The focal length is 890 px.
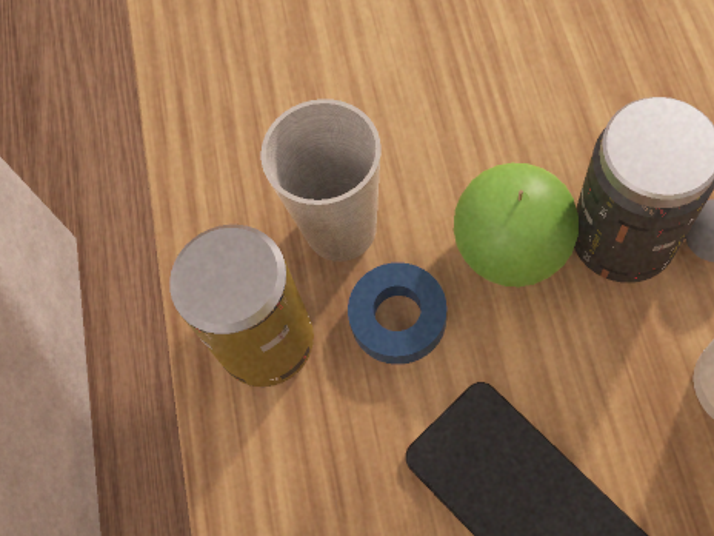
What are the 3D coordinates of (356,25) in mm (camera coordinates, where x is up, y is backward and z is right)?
(193, -707, 0)

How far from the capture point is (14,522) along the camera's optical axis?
1.135 m

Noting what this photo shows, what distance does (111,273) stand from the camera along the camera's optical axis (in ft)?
5.230

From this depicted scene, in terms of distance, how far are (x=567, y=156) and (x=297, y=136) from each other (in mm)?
206

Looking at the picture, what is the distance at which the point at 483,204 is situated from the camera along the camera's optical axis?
55.9cm

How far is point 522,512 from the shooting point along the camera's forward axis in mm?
547

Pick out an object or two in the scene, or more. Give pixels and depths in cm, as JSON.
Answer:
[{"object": "cup", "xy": [322, 168], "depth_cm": 61.0}]

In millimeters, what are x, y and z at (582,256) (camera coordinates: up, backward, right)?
(8, -602, 154)

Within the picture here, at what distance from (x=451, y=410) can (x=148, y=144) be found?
306 mm

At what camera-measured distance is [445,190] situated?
2.113ft

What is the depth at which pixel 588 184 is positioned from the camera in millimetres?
539

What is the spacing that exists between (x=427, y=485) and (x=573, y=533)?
93mm

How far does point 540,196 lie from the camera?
0.554 metres

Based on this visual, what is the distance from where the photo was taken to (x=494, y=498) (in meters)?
0.552
